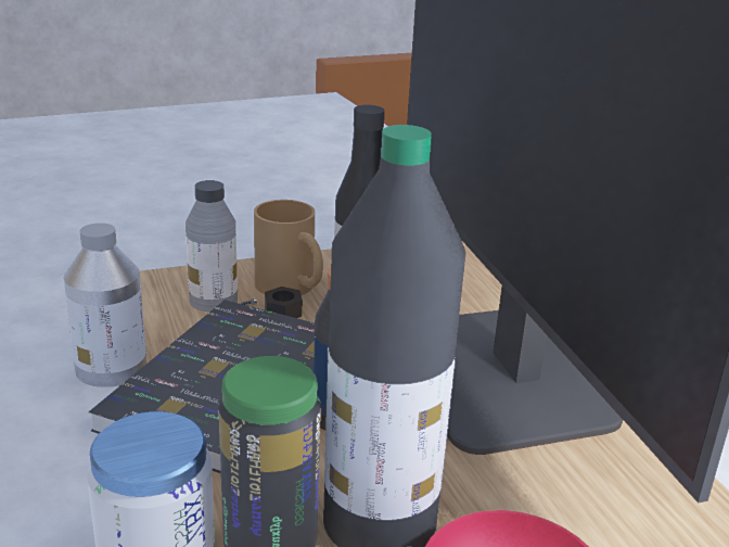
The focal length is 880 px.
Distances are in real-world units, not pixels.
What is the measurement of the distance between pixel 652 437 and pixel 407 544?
191 mm

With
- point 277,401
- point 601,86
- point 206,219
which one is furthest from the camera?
point 206,219

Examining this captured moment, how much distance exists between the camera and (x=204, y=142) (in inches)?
56.61

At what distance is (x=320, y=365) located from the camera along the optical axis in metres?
0.753

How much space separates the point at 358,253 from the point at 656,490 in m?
0.360

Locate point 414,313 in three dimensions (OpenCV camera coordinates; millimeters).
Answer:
(32, 25, 551)

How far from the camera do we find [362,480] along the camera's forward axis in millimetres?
614

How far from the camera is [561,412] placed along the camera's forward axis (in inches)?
31.50

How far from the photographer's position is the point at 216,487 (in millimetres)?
708

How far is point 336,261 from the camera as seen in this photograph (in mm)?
561

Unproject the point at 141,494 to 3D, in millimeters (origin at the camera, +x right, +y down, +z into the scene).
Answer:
(-144, 143, 576)

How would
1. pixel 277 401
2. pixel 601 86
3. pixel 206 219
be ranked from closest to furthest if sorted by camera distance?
pixel 277 401 → pixel 601 86 → pixel 206 219

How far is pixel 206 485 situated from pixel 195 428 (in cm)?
4.1

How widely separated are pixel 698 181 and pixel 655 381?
0.145 meters

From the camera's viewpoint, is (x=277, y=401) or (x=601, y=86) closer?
(x=277, y=401)

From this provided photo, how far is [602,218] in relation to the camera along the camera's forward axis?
2.120ft

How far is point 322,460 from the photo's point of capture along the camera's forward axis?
743 millimetres

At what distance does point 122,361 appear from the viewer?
0.818 m

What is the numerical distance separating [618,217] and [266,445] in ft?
0.959

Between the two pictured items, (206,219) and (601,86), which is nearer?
(601,86)

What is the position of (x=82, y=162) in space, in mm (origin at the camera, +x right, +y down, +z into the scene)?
(-420, -166, 1334)

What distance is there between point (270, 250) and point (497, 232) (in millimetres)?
266
